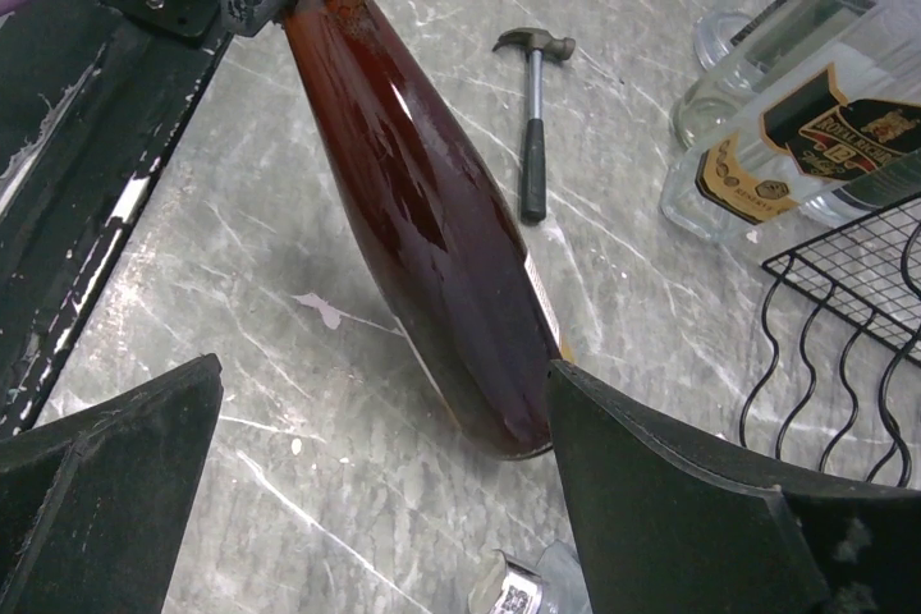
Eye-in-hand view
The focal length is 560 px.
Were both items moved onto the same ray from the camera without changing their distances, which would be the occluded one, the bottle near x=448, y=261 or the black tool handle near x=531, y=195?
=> The black tool handle
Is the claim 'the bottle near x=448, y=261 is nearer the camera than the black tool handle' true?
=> Yes
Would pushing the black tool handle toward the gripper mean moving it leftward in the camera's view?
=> Yes
